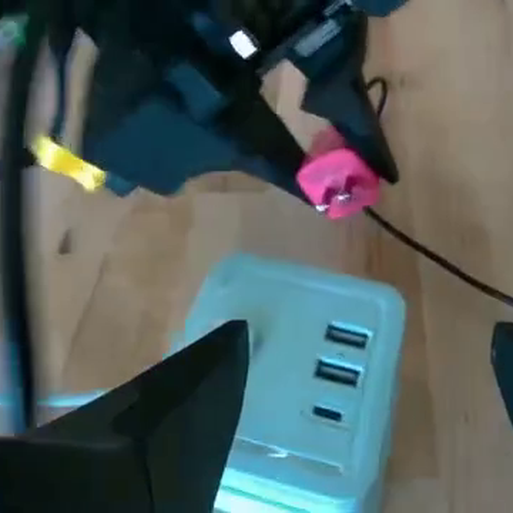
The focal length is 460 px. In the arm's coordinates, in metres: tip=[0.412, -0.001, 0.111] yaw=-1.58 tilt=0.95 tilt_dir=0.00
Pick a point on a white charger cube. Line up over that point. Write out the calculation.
White charger cube: at (299, 374)
Where the gripper would land: (361, 386)
Offset right in the image ≈ -0.018 m
Offset up in the image ≈ 0.004 m
Image right, in the arm's axes = (cos(yaw), sin(yaw)) = (cos(-1.58), sin(-1.58)) = (-0.009, -1.000)
Image up, in the arm's axes = (-sin(yaw), cos(yaw)) = (1.000, -0.009)
Move = offset right × image right + offset up × image up = -0.018 × (-0.009, -1.000) + 0.004 × (1.000, -0.009) = (0.004, 0.018) m
Target = tip + move = (0.412, -0.001) + (0.004, 0.018) = (0.416, 0.017) m
Distance to move = √(0.004² + 0.018²) = 0.018 m
Lined up to begin with (within 0.02 m)? 0.018 < 0.02, so yes
